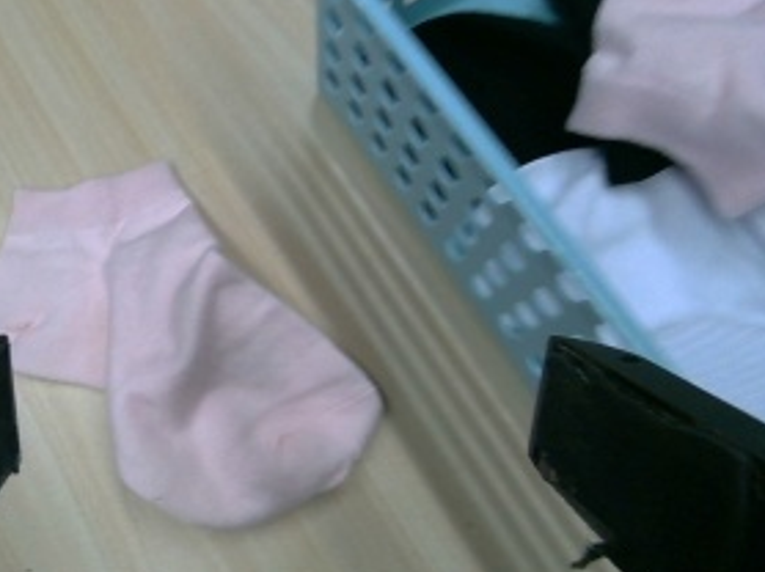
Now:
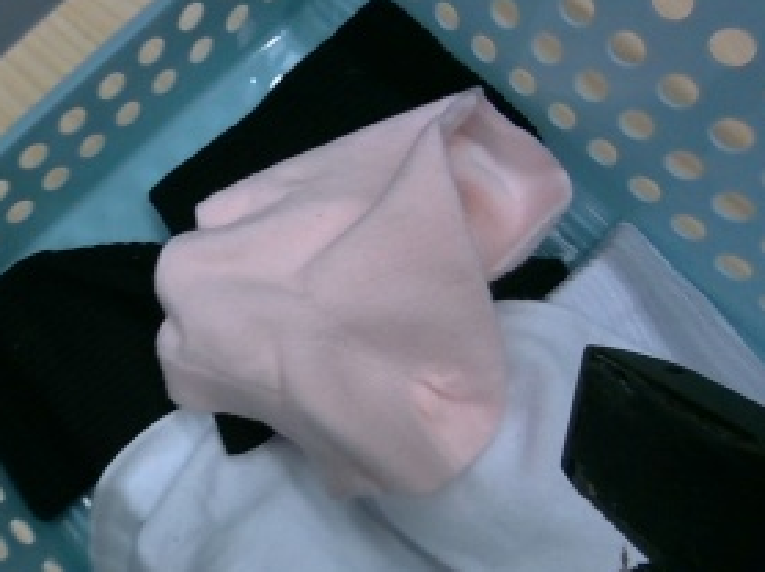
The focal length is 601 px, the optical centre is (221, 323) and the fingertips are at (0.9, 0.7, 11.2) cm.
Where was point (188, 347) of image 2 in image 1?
[633, 62]
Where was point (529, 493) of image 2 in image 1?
out of view
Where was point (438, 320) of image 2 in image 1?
out of view
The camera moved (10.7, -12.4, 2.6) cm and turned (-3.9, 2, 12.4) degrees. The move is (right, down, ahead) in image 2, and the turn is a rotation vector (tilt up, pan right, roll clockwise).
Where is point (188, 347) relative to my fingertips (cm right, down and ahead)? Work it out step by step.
Match in image 1: (633, 62)
Lens distortion: small
Corrected for the turn = (633, 62) rotated by (3.9, -2, -12.4) degrees = (547, -64)
Shift in y = -64 − 347 = -411 px
Pixels from centre = -64 − 323 = -387 px
Depth = (focal length × move down − pixels from centre × move ahead) ÷ shift = (601 × (-12.4) − (-387) × 2.6) ÷ (-411) = (-7452.4 − (-1006.2)) ÷ (-411) = -6446.2 ÷ (-411) = 15.7 cm
Right of the camera = (x − centre x) × depth ÷ focal length = (188 − 221) × 15.7 ÷ 601 = -0.9 cm
Down from the camera = (y − centre y) × depth ÷ focal length = (347 − 323) × 15.7 ÷ 601 = 0.6 cm
From the fingertips = (right, down, depth) − fingertips = (-0.9, 0.6, 15.7) − (0.9, 0.7, 11.2) = (-1.8, -0.1, 4.5) cm
Between the fingers? no
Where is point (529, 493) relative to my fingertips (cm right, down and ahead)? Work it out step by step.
Match in image 1: out of view, so can't triangulate
Estimated depth ≈ 14.6 cm
Right of the camera = (x − centre x) × depth ÷ focal length = (529 − 221) × 14.6 ÷ 601 = 7.5 cm
Down from the camera = (y − centre y) × depth ÷ focal length = (493 − 323) × 14.6 ÷ 601 = 4.1 cm
From the fingertips = (right, down, depth) − fingertips = (7.5, 4.1, 14.6) − (0.9, 0.7, 11.2) = (6.6, 3.4, 3.4) cm
Between the fingers? no
